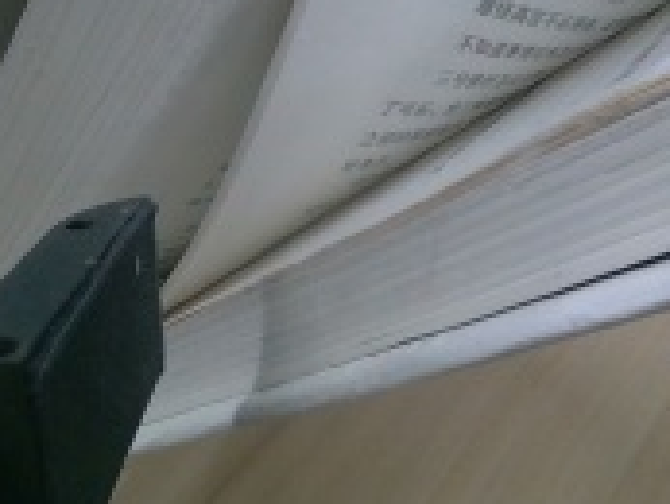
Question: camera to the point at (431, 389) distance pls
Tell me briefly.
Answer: Roughly 0.254 m from the viewpoint.

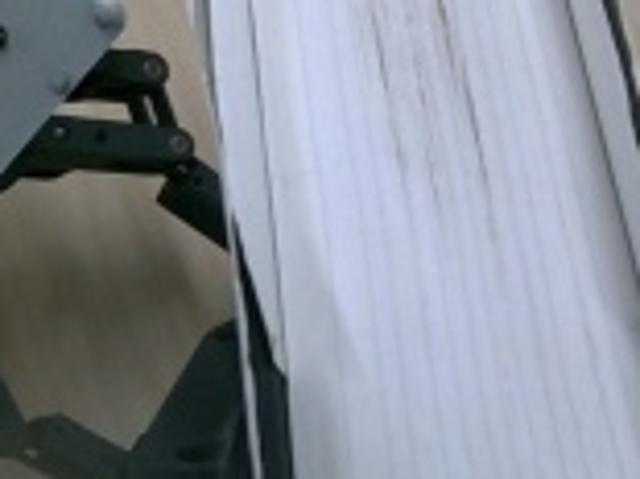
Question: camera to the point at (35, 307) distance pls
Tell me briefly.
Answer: Roughly 0.320 m from the viewpoint.

